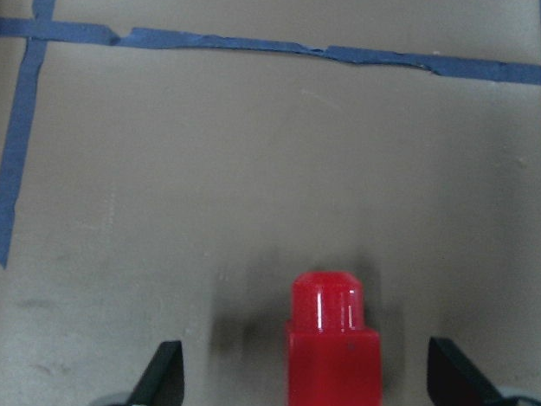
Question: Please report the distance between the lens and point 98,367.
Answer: 6.5 inches

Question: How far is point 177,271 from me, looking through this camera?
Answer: 6.8 inches

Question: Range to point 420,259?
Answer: 6.9 inches

